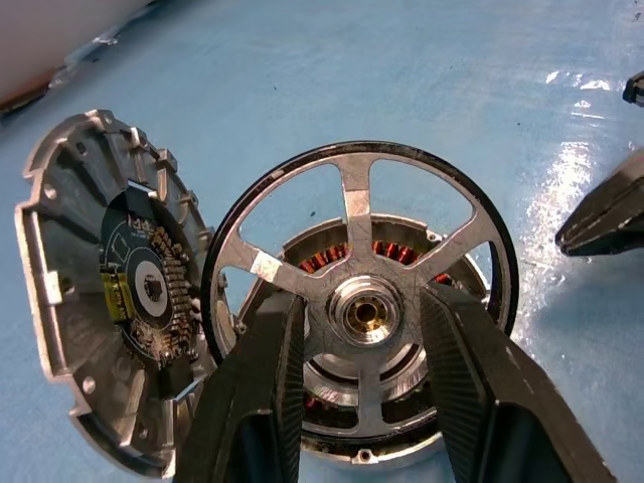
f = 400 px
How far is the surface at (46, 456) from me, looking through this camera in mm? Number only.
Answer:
196
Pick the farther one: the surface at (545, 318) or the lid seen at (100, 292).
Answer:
surface at (545, 318)
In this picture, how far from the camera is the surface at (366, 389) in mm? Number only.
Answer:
105
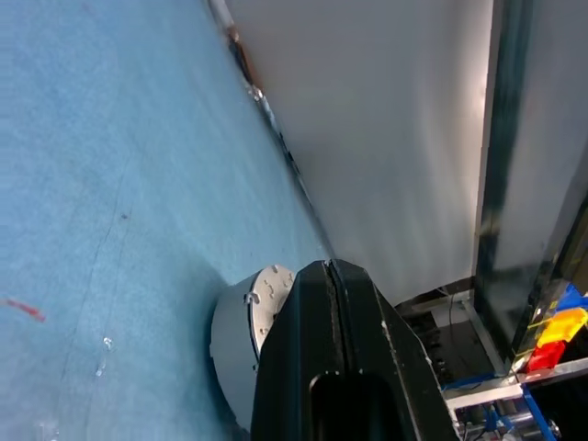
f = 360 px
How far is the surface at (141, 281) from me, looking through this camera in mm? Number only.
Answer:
180
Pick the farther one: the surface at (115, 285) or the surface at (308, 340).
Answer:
surface at (115, 285)
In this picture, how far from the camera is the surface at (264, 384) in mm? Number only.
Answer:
62
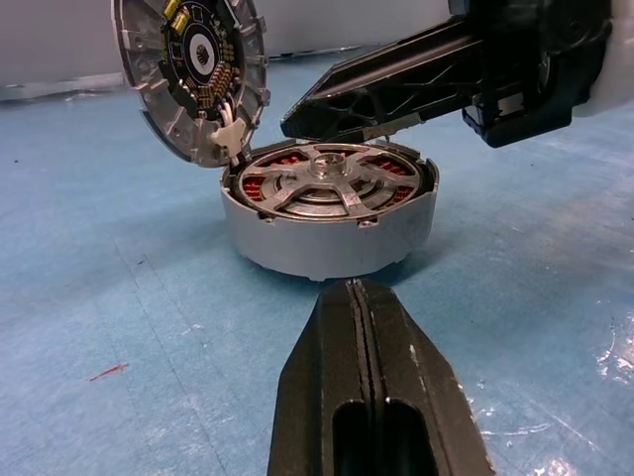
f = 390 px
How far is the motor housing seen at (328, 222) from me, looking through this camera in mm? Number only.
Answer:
137
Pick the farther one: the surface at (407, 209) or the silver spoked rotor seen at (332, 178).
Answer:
silver spoked rotor seen at (332, 178)
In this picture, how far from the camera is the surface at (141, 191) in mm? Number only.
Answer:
242
